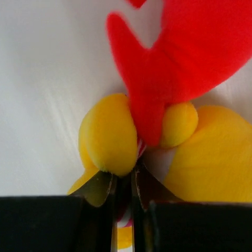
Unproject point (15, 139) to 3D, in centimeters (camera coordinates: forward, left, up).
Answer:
(20.6, 11.0, -1.3)

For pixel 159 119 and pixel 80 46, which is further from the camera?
pixel 80 46

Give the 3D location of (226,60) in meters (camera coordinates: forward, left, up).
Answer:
(0.112, -0.055, 0.036)

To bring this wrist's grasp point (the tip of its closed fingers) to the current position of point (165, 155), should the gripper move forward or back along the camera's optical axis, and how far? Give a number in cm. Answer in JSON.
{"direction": "back", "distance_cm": 2.4}

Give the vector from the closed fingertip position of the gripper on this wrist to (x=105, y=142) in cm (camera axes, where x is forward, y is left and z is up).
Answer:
(-3.9, 1.1, 1.3)

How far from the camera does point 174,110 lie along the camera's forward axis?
11.9cm

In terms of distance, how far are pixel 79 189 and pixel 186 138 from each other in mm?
71

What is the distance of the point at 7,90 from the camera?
187mm

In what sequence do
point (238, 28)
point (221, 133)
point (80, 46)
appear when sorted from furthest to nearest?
point (80, 46) > point (221, 133) > point (238, 28)

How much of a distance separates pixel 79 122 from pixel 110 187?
110 millimetres

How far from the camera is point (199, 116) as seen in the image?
5.19 inches

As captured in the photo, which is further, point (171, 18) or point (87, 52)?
point (87, 52)

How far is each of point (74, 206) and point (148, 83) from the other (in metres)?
0.095

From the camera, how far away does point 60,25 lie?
157mm

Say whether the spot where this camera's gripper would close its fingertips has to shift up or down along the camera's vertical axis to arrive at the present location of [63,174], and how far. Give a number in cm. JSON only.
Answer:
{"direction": "down", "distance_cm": 2.8}

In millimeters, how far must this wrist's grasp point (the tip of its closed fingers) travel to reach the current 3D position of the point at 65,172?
90

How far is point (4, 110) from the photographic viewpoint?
0.641 ft

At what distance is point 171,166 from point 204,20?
0.081m

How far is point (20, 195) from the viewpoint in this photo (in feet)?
0.769

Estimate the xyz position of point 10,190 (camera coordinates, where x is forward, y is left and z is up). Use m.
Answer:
(0.235, 0.131, -0.074)

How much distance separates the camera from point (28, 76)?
17.8cm

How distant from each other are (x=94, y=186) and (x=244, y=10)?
0.363 ft

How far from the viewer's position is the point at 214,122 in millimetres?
128

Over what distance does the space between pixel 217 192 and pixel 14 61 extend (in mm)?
182

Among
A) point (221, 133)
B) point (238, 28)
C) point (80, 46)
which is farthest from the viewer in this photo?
point (80, 46)

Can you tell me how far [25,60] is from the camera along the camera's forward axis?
0.173 meters

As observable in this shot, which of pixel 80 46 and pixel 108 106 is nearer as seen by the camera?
pixel 108 106
